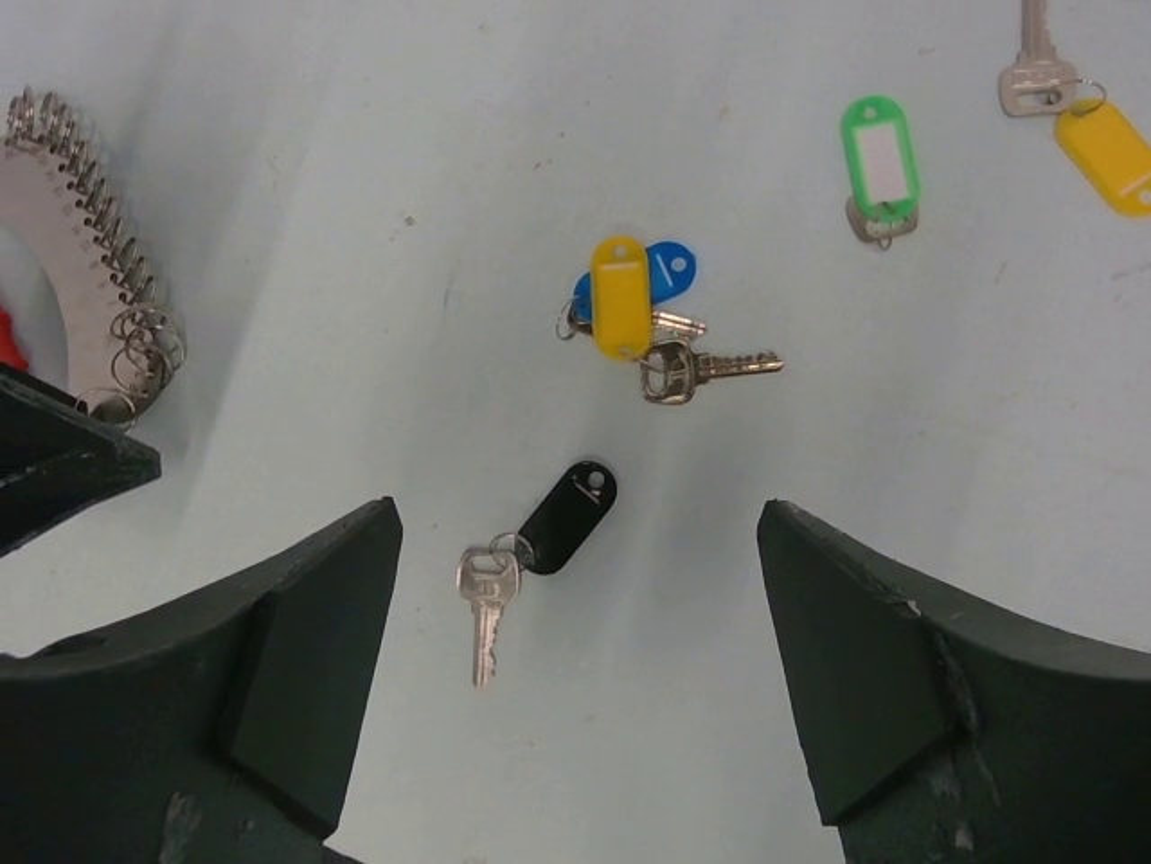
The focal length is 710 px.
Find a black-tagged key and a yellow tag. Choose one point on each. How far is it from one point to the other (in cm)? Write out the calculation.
Black-tagged key: pixel (581, 499), depth: about 26.6 cm
Yellow tag: pixel (621, 279), depth: about 26.6 cm
Difference across the image: about 8.4 cm
Depth difference = 26.6 - 26.6 = 0.0 cm
Distance = sqrt(difference across the image^2 + depth difference^2) = sqrt(8.4^2 + 0.0^2) = 8.4 cm
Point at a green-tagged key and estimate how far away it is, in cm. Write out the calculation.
Location: (876, 139)
Opposite edges: (850, 165), (913, 153)
Span in pixels = sqrt((913 - 850)^2 + (165 - 153)^2) = 64 px
Actual span: about 2.3 cm
Depth = focal length * actual span / span in pixels = 710 * 2.3 / 64 = 25.5 cm
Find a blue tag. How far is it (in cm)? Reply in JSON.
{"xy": [669, 260], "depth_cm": 26.9}
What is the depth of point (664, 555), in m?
0.262
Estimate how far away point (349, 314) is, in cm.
29.0
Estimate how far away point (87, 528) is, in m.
0.300
